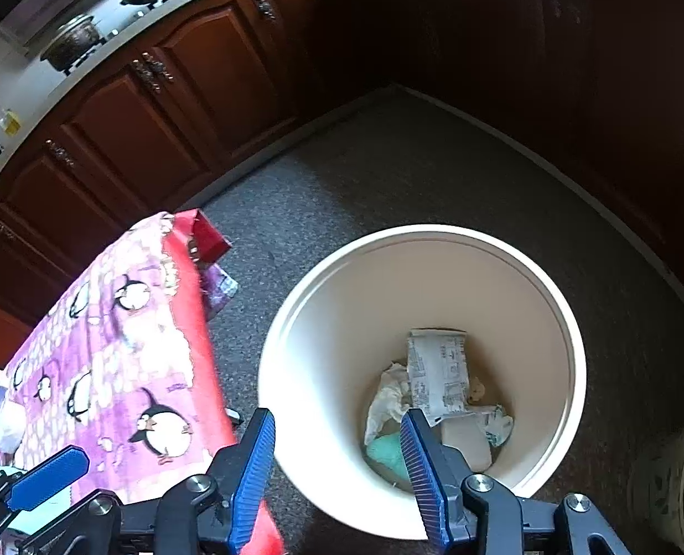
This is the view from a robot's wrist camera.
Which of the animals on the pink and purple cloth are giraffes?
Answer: None; they're penguins.
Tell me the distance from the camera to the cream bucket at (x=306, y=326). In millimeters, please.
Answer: 326
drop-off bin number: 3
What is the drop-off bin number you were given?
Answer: Bin number 3.
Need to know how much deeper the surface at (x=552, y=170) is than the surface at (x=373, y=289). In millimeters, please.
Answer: 454
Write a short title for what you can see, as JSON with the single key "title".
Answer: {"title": "Looking down into a pale bin on a dark kitchen floor"}
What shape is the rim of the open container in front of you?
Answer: The rim is round.
